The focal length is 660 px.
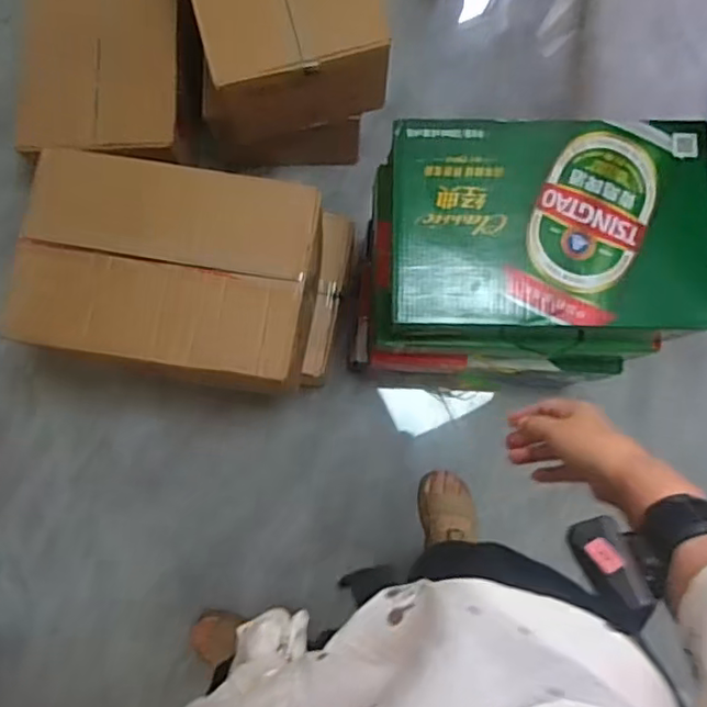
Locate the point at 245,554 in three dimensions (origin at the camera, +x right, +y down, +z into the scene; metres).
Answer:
(-0.212, 0.393, 1.294)

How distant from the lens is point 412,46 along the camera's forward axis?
1532 millimetres

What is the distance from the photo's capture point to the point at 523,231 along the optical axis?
2.785ft

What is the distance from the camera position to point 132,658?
48.68 inches

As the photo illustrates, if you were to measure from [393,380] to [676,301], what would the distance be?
601mm

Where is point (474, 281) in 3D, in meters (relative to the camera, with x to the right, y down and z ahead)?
(0.150, -0.090, 0.831)

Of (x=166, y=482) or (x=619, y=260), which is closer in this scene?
(x=619, y=260)

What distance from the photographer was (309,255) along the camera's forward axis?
94.7cm

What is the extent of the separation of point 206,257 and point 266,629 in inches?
24.50

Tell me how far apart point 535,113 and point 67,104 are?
924 millimetres

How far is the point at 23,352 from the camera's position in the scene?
52.49 inches

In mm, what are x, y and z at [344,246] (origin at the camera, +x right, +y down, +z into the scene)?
(-17, -184, 1138)

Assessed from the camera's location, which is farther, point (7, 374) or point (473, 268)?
point (7, 374)

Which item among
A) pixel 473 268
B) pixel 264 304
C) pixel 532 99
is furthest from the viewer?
pixel 532 99

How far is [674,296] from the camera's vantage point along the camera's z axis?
33.18 inches

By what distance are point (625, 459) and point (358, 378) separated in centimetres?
88.3

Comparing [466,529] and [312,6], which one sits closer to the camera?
[312,6]

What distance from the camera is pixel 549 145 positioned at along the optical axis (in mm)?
852

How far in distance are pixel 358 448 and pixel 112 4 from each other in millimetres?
953

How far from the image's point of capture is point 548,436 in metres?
0.537

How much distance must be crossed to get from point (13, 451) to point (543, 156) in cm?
110.2

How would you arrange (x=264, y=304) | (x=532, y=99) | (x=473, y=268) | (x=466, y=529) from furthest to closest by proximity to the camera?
(x=532, y=99) → (x=466, y=529) → (x=264, y=304) → (x=473, y=268)

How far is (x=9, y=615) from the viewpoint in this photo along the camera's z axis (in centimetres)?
125.4
